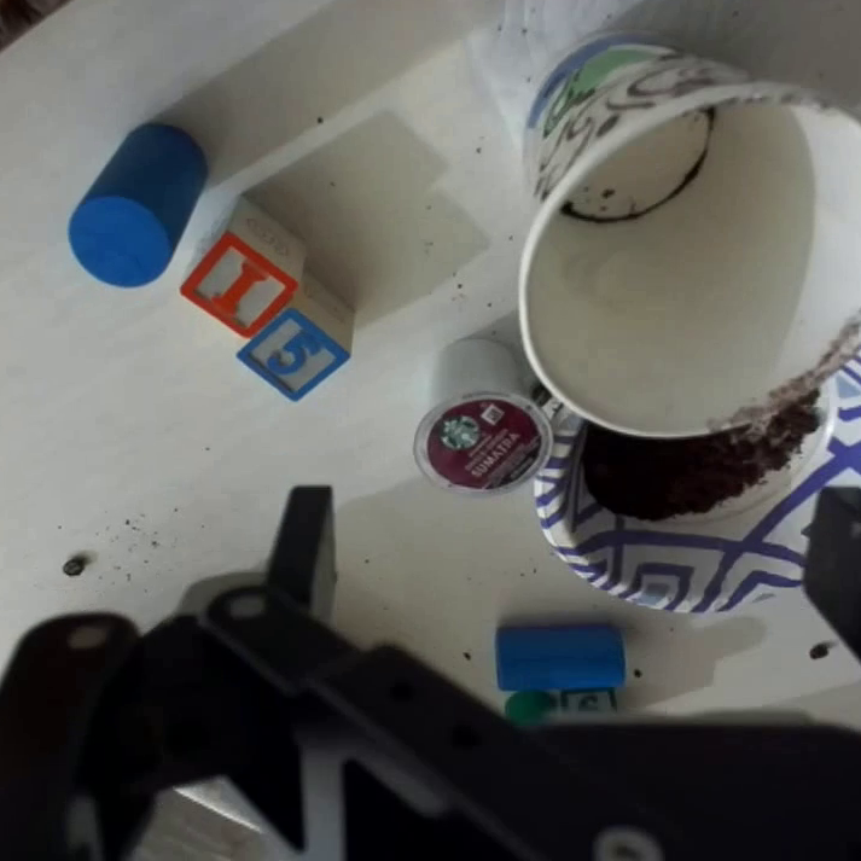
> With pixel x growing to the right, is the x of the blue cylinder near column 129, row 219 minus the x of the cup negative or positive?
A. negative B. positive
A
> If the image is turned a quarter turn counterclockwise, does the blue cylinder near column 129, row 219 end up lower or higher than the cup?
A. higher B. lower
B
